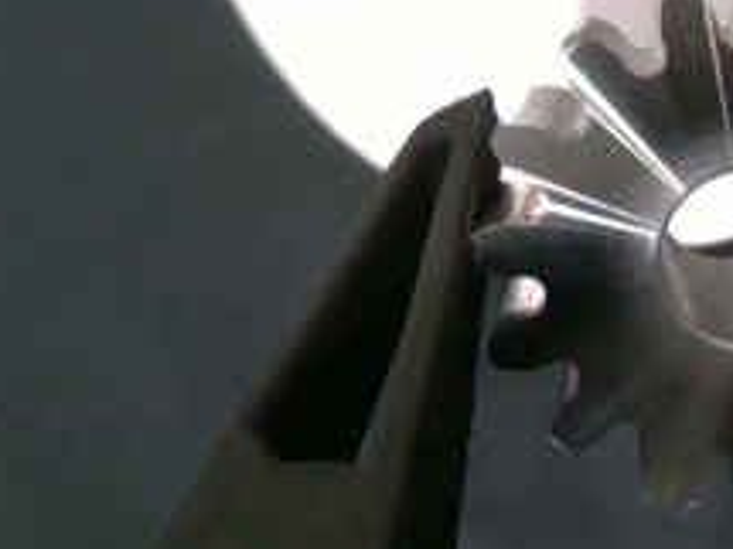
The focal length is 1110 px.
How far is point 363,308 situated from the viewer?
0.094 meters

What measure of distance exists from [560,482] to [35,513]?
0.091 meters

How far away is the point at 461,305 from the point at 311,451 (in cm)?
1.9

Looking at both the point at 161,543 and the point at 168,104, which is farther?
the point at 168,104

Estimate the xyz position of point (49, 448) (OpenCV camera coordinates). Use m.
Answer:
(-0.052, 0.029, 0.211)

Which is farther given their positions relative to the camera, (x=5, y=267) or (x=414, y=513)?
(x=5, y=267)

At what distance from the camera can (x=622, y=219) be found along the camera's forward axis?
0.316 feet

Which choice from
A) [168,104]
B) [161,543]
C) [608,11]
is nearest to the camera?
[161,543]

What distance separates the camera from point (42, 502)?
0.700 ft

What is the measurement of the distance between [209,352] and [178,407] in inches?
0.44

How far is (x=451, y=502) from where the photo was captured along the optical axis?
94 millimetres

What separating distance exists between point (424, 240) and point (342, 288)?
11 mm

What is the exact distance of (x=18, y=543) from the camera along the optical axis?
0.216m

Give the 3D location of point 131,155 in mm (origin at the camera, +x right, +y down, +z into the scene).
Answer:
(-37, -20, 195)

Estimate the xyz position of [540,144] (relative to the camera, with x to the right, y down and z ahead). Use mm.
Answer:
(16, -12, 99)

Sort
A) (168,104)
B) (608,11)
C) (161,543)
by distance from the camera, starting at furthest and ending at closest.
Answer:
1. (168,104)
2. (608,11)
3. (161,543)

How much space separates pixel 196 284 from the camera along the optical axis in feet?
0.649

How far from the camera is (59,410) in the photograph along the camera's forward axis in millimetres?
209

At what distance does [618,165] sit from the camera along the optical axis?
0.096 metres

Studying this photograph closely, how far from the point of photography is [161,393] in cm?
20.4

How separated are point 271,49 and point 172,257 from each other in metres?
0.041
